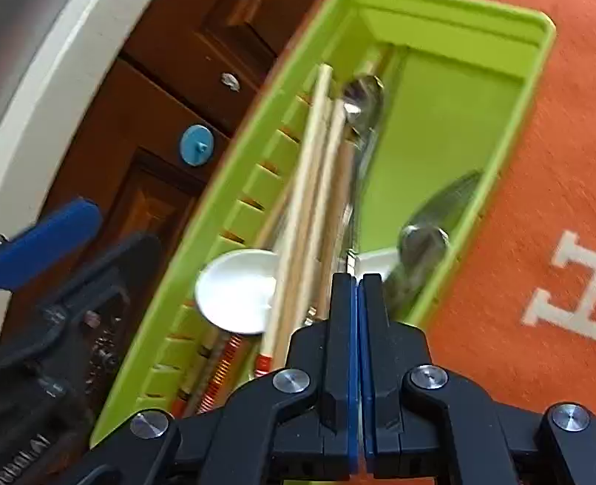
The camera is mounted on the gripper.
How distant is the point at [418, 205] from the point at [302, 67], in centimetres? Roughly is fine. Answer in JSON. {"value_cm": 9}
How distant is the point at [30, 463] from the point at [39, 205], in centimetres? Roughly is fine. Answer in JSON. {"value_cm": 23}
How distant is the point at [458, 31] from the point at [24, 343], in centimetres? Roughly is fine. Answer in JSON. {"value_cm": 22}
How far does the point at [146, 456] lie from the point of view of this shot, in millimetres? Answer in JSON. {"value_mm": 62}
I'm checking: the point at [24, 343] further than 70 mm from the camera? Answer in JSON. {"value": true}
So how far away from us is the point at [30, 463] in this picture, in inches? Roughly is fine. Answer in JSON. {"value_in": 3}
